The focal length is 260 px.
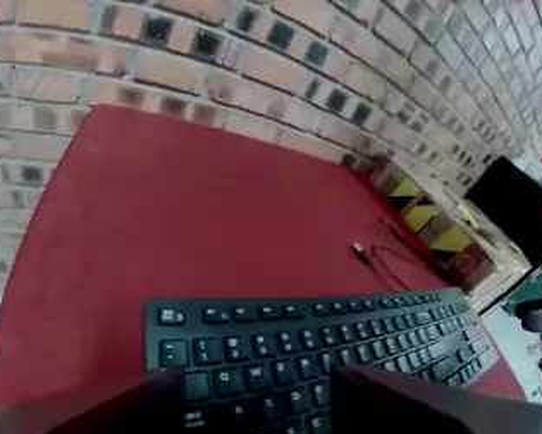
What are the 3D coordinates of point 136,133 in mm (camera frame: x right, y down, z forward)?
(-187, -121, 337)

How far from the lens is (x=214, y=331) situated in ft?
0.508

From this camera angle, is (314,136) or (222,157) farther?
(314,136)

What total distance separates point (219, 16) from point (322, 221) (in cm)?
35.1

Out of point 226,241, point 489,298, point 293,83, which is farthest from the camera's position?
point 489,298

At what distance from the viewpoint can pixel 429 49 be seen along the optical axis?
0.483 meters

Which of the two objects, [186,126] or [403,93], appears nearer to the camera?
[186,126]

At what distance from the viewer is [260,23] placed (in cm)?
37.5

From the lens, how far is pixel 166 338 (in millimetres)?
139

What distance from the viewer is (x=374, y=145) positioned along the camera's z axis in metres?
0.634

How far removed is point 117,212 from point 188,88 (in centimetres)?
29.1

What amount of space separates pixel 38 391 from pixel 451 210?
751mm

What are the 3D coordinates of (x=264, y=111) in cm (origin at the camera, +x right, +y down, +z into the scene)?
(-1.2, -20.4, 48.7)

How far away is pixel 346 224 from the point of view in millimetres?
394

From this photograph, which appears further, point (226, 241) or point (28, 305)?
point (226, 241)

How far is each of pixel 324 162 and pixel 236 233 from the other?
1.290ft

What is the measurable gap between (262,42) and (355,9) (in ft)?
0.595

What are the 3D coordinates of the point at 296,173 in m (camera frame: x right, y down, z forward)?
(0.046, -0.079, 0.464)

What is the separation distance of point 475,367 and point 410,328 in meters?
0.122

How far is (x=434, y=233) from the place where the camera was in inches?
19.98

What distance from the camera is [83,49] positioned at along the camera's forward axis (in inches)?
12.03

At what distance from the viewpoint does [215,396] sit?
0.125m

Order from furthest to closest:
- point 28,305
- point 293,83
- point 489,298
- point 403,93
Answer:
1. point 489,298
2. point 403,93
3. point 293,83
4. point 28,305
